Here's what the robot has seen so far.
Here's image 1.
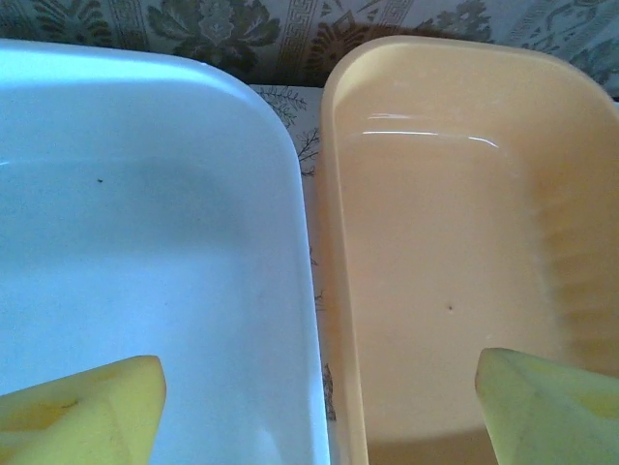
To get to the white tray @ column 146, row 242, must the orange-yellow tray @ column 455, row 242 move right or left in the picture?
Left.
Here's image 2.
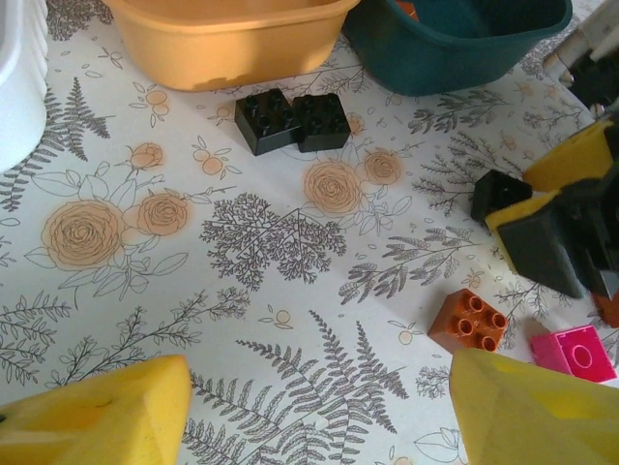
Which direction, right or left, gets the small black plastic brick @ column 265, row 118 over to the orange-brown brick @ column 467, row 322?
Right.
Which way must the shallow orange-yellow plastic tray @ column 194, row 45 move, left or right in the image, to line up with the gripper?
Right.
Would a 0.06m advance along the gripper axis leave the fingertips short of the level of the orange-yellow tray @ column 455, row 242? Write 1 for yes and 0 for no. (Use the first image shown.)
1
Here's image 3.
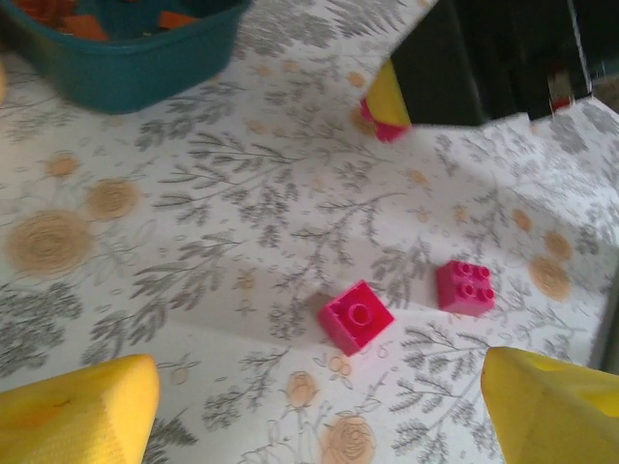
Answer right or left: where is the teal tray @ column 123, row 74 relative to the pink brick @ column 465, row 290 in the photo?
Left.
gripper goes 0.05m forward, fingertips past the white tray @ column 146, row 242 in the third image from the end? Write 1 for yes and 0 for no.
0
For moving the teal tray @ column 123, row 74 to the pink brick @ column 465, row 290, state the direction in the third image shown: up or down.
Down.
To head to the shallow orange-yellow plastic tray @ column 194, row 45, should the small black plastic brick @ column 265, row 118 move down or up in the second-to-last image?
Up.
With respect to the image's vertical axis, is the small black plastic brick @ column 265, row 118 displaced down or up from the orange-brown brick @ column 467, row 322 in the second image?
Up.
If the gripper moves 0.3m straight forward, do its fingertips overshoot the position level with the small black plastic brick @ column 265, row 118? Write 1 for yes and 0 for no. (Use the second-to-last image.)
1
